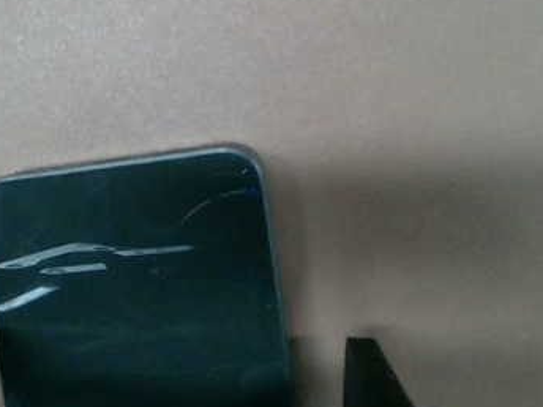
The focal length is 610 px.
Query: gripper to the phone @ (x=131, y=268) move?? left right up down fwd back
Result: 9 millimeters to the left; 27 millimeters up; 11 millimeters back.
